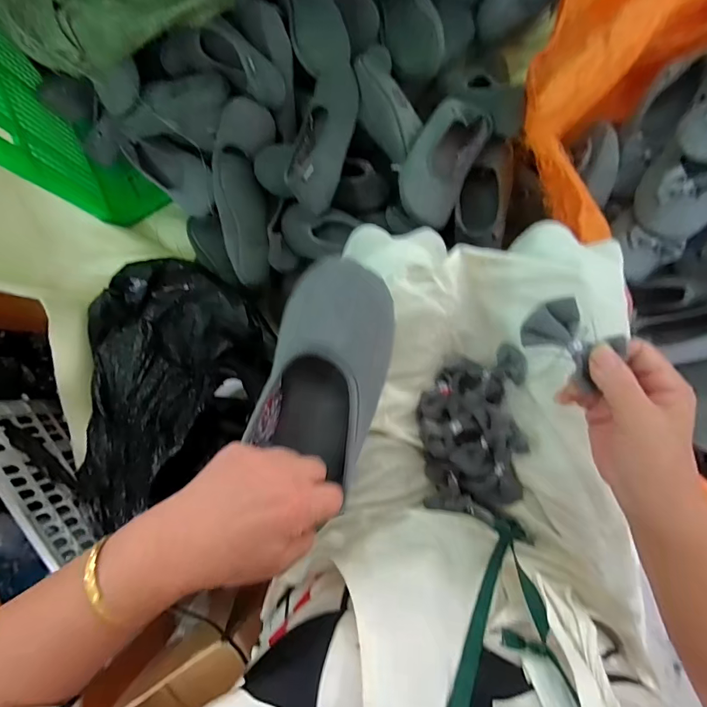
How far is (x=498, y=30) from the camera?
2.723 feet

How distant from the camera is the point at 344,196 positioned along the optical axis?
2.368 feet

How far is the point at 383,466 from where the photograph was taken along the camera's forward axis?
1.368ft

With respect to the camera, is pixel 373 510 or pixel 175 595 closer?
pixel 175 595

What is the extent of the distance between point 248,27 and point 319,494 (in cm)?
81.3

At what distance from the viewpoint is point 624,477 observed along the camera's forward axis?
0.320 metres

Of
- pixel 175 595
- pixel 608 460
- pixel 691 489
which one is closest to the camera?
pixel 175 595

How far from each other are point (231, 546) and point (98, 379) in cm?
52.0

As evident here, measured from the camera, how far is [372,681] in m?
0.200

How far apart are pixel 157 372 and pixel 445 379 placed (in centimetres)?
48.9

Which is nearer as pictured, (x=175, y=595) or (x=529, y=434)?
(x=175, y=595)

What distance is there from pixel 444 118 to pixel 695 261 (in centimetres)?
44.2

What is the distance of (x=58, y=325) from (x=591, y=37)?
97.3 cm

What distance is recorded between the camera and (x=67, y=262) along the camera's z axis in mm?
898

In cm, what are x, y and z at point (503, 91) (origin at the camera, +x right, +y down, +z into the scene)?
(24.4, -43.0, 72.3)

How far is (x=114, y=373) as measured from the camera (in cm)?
64.3

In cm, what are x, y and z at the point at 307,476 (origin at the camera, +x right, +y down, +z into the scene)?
(-3.2, 8.5, 28.3)

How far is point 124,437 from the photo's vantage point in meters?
0.625

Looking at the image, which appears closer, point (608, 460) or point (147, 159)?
point (608, 460)

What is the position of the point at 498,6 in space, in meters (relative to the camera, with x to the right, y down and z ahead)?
(0.261, -0.631, 0.805)

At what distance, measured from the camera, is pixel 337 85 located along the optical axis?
27.20 inches

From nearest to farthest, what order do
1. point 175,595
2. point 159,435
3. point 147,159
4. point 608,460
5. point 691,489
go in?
point 175,595 < point 691,489 < point 608,460 < point 159,435 < point 147,159

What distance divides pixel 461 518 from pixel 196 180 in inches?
30.14
